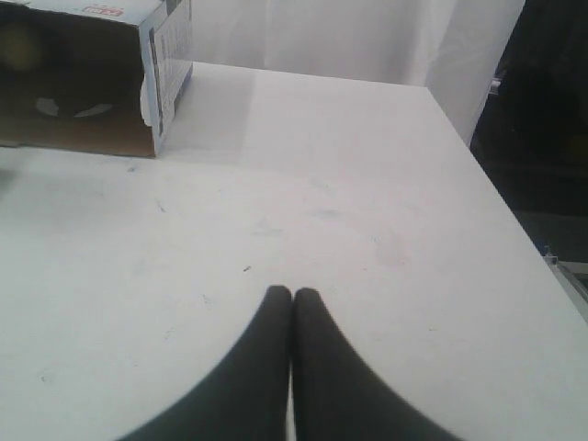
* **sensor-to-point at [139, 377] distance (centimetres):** 26.6
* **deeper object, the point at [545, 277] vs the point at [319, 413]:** point at [545, 277]
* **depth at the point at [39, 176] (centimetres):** 41.2
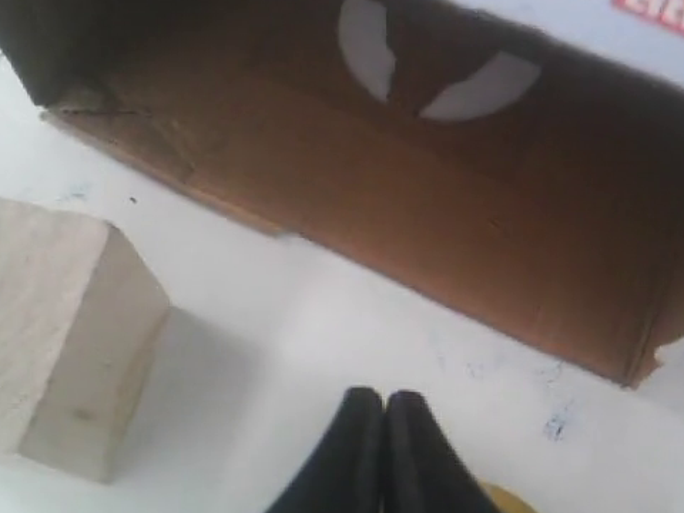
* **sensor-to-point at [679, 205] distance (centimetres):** 24.3
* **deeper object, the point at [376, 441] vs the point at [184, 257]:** point at [184, 257]
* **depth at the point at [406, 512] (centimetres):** 8.0
